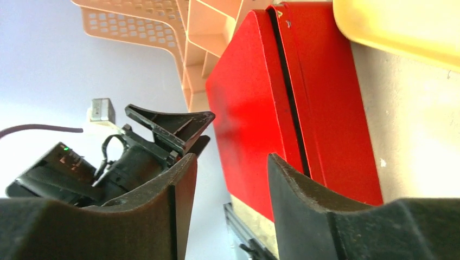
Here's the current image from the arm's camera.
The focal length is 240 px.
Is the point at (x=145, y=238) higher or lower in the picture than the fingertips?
Lower
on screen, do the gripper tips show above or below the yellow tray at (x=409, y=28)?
Below
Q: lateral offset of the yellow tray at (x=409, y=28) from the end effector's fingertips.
Right by 11.8 cm
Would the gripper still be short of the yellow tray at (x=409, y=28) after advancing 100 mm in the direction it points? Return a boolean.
False
